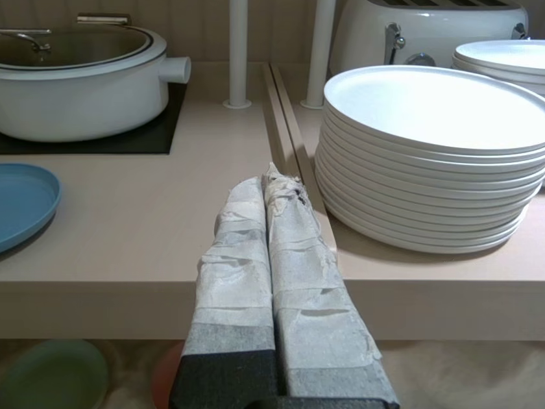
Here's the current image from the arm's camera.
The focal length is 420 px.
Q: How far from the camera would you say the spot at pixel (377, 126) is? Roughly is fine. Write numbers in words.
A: Forty-two centimetres.
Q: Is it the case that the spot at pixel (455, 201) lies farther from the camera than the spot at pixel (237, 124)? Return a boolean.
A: False
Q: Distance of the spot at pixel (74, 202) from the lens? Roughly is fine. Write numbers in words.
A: Forty-nine centimetres.
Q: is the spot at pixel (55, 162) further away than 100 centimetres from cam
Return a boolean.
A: False
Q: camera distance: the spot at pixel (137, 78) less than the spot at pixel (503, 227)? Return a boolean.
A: False
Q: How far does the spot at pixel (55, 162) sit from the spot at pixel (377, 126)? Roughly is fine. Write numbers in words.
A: Forty-three centimetres.
